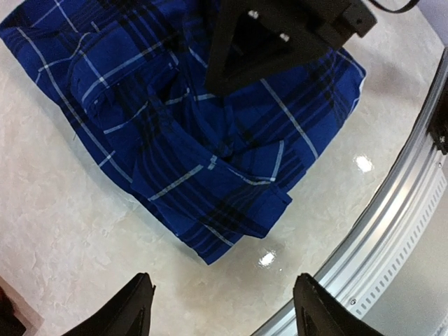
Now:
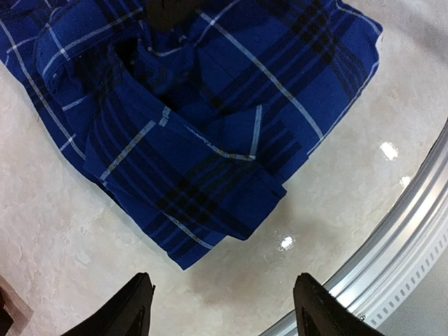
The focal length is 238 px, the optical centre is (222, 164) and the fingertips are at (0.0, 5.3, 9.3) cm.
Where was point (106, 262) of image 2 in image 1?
[126, 261]
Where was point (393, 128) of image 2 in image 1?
[366, 138]
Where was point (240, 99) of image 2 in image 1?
[266, 134]
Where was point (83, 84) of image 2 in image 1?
[124, 111]
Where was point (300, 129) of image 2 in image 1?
[305, 155]
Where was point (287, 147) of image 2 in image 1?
[295, 168]
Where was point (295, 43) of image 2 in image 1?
[312, 90]
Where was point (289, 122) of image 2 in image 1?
[298, 151]
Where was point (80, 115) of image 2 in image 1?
[122, 139]
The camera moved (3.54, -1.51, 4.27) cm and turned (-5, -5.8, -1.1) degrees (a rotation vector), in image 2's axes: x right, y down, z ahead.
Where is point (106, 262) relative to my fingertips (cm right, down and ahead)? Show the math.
Match in image 1: (126, 261)
Lens distortion: too large to triangulate
Estimated depth: about 20.9 cm
Right of the camera: about -11.8 cm
Down from the camera: about 9.9 cm
From the fingertips = (right, down, depth) - fingertips = (-11.8, 9.9, 20.9) - (0.0, 5.3, 9.3) = (-11.8, 4.6, 11.6) cm
If I closed now, would that point be between the fingertips? no
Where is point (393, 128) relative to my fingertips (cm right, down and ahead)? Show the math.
Match in image 1: (366, 138)
Lens distortion: too large to triangulate
Estimated depth: about 20.9 cm
Right of the camera: about 18.5 cm
Down from the camera: about -3.9 cm
From the fingertips = (right, down, depth) - fingertips = (18.5, -3.9, 20.9) - (0.0, 5.3, 9.3) = (18.5, -9.2, 11.6) cm
If I closed now, would that point be between the fingertips? no
